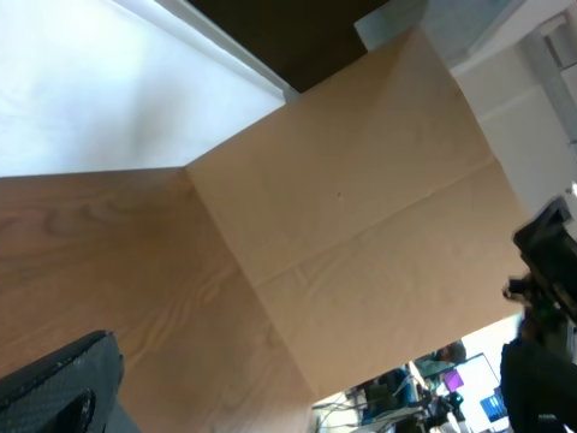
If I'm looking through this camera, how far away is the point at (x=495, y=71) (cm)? 311.3 cm, roughly.
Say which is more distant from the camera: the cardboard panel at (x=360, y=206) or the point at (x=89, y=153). Looks like the cardboard panel at (x=360, y=206).
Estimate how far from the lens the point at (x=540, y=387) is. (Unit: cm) It's 7.6 cm away.
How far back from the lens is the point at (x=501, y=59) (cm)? The point at (x=501, y=59) sits about 308.6 cm away.
